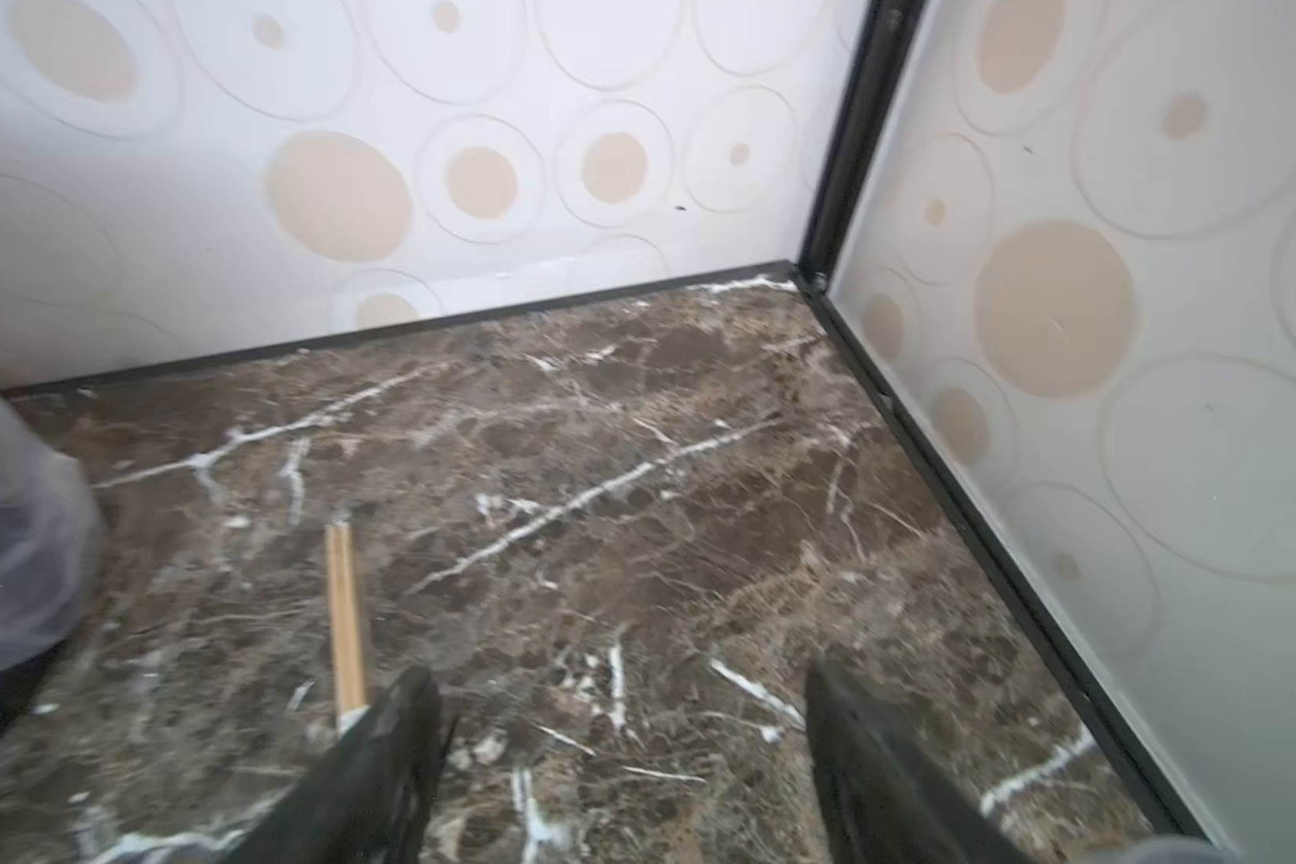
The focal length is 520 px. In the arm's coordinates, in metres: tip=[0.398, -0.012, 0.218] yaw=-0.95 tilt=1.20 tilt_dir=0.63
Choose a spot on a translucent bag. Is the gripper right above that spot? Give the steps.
Translucent bag: pixel (6, 606)
Going straight down, the gripper lands at: (636, 822)
Error right in the picture ≈ -0.314 m
Error up in the picture ≈ 0.072 m
Picture right, in the arm's axes = (cos(yaw), sin(yaw)) = (cos(-0.95), sin(-0.95)) = (0.582, -0.813)
Picture up, in the arm's axes = (-sin(yaw), cos(yaw)) = (0.813, 0.582)
Move = error right * picture right + error up * picture up = -0.314 * (0.582, -0.813) + 0.072 * (0.813, 0.582) = (-0.124, 0.297) m
Goal = tip + move = (0.398, -0.012) + (-0.124, 0.297) = (0.274, 0.285) m
Distance to move = sqrt((-0.124)^2 + 0.297^2) = 0.322 m
Lined up (within 0.02 m)? 0.322 >= 0.02, so no
